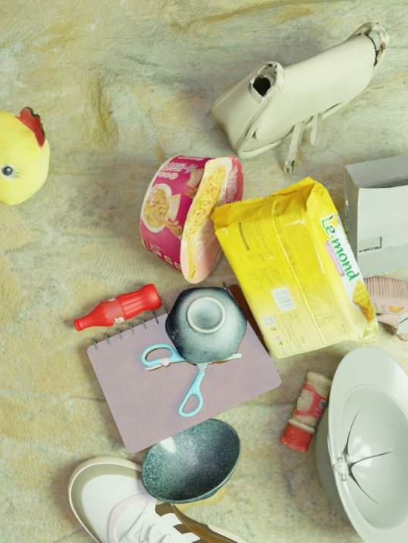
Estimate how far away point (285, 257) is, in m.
0.87
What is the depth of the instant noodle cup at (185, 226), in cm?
93.0
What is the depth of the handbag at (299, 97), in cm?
96.6
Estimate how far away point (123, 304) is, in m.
0.94
